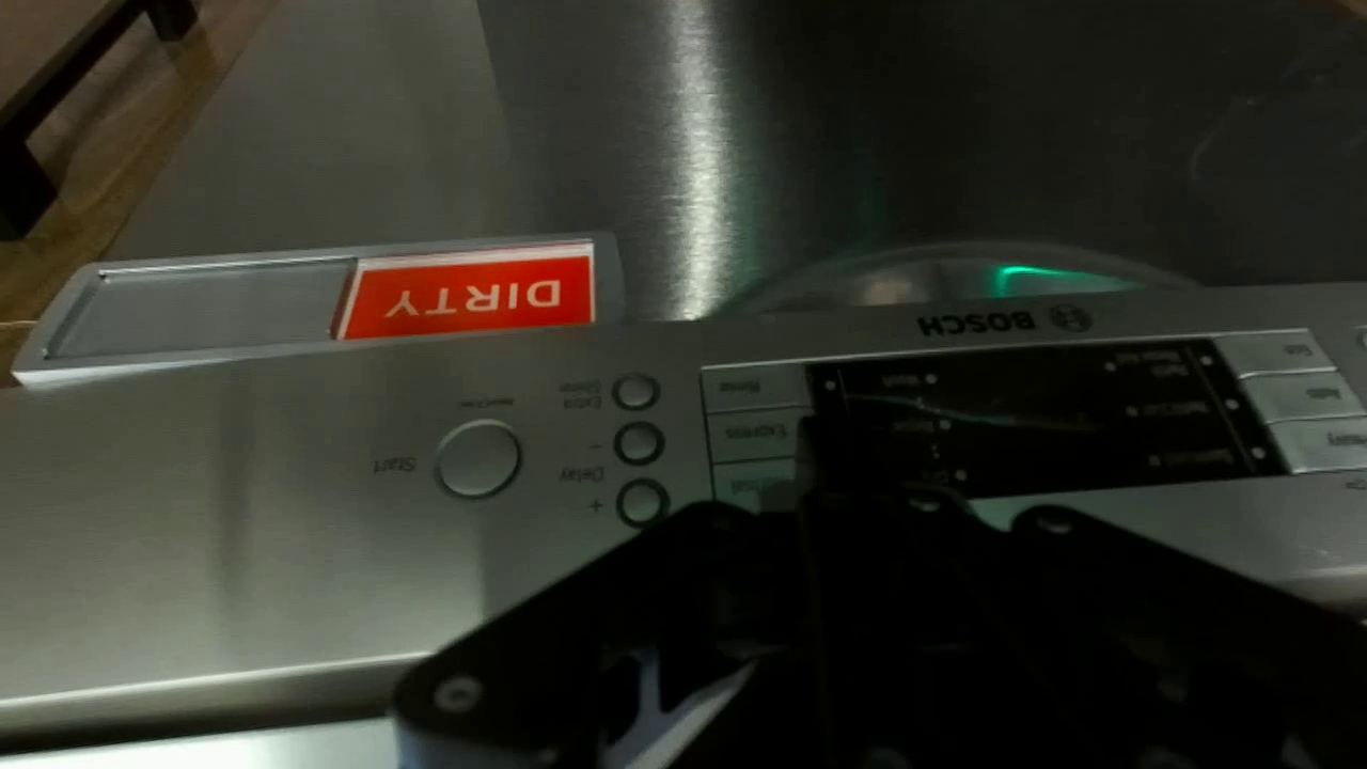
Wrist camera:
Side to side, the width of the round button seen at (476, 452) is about 2.1 centimetres.
